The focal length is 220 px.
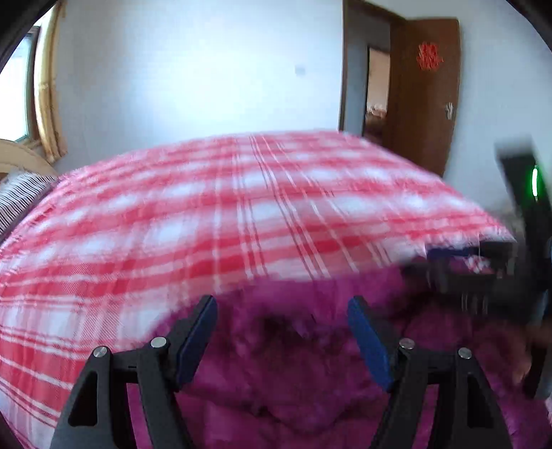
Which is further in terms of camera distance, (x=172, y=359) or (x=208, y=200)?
(x=208, y=200)

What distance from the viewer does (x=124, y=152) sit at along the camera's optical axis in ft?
5.119

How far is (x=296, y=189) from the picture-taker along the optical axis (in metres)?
0.428

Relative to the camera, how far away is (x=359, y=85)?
3.224 metres

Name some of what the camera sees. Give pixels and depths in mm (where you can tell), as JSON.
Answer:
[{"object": "brown door", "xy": [426, 86], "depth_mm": 1478}, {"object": "red paper decoration", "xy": [427, 56]}]

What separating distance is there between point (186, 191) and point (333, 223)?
0.304 meters

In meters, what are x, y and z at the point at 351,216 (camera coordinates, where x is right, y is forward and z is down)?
(0.125, 0.347, -0.015)

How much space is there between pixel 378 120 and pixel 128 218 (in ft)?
14.407

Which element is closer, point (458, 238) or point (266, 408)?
point (266, 408)

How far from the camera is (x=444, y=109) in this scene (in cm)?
138.2

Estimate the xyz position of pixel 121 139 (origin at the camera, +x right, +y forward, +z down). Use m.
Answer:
(-1.361, 1.487, -0.778)

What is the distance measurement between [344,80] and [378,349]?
7.520ft

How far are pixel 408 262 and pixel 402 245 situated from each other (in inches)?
5.51

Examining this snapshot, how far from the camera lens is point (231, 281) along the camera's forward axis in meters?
0.233

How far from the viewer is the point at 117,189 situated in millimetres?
484

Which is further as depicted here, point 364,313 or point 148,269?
point 148,269

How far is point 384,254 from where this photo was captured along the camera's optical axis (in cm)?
26.7

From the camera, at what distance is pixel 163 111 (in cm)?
150.6
